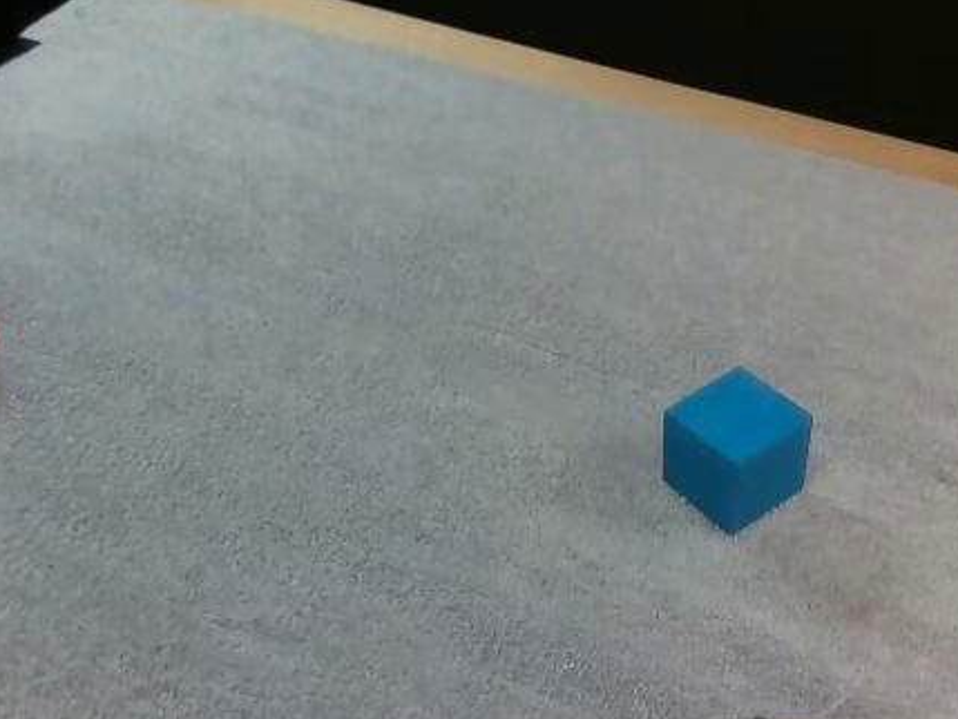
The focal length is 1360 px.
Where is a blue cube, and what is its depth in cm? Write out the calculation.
Position in the image: (733, 449)
Endpoints: (686, 498), (787, 396)
Size in pixels = sqrt((787 - 686)**2 + (498 - 396)**2) = 144 px
Physical size ~ 5.5 cm
Distance = focal length * physical size / size in pixels = 1360 * 5.5 / 144 = 51.9 cm
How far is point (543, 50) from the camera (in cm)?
84.6
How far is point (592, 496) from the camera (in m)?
0.552
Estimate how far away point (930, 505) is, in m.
0.533
